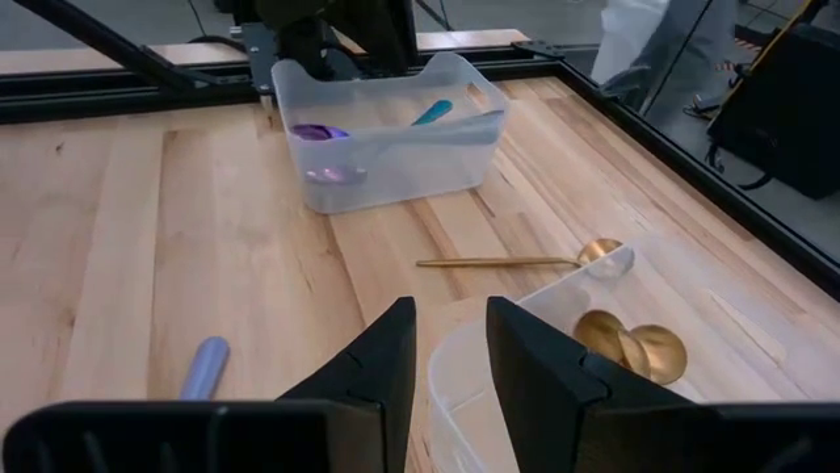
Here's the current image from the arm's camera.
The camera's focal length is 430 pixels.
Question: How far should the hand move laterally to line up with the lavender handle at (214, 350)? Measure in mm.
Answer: left by 141

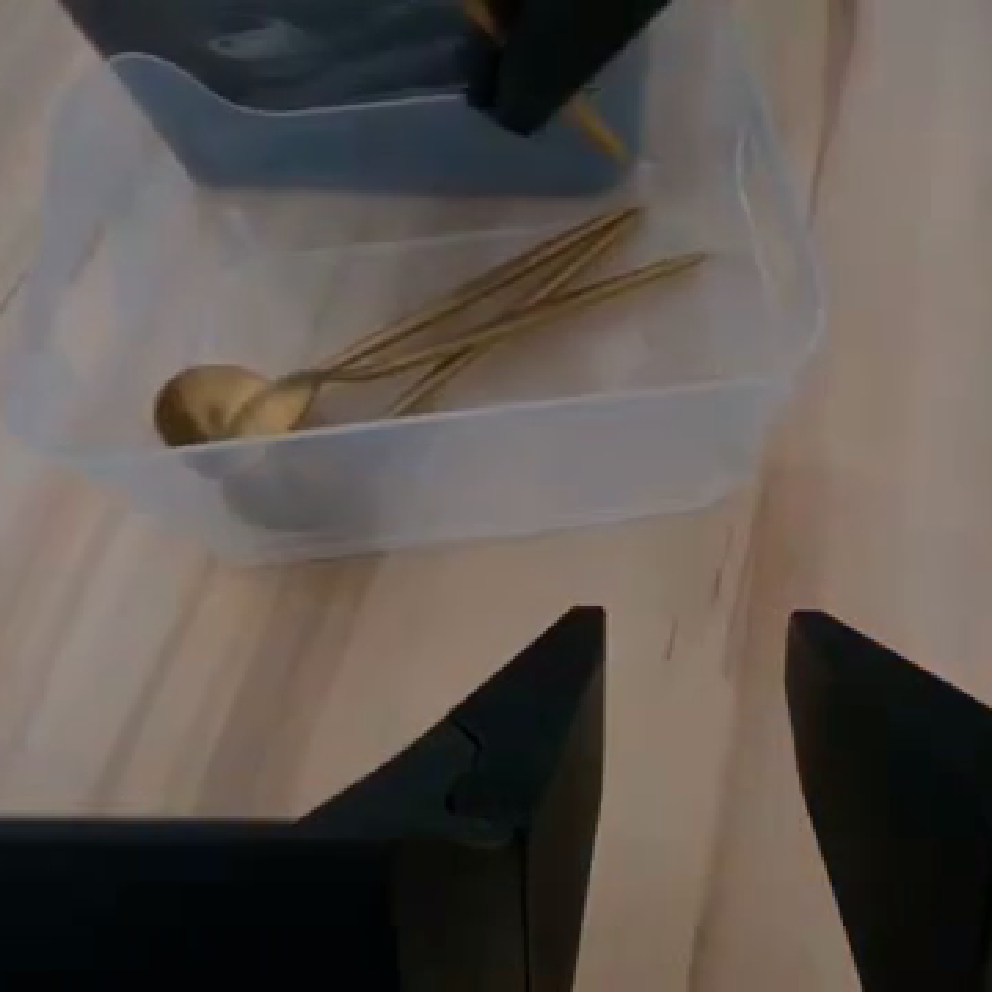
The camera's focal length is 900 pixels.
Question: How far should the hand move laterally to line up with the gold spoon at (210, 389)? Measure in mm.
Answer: left by 139

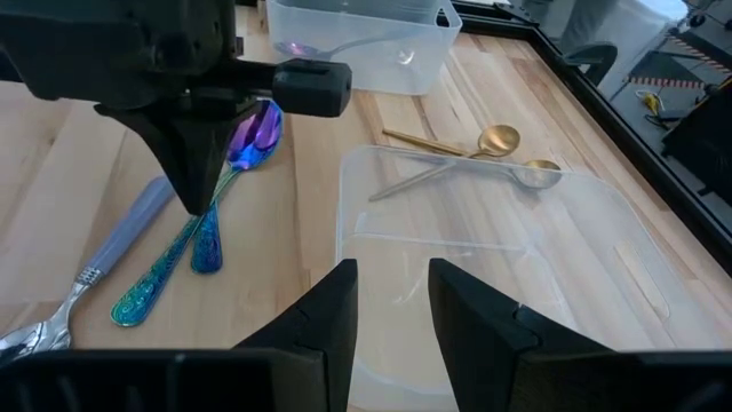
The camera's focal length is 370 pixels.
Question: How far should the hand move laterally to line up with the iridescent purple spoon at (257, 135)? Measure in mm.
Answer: left by 95

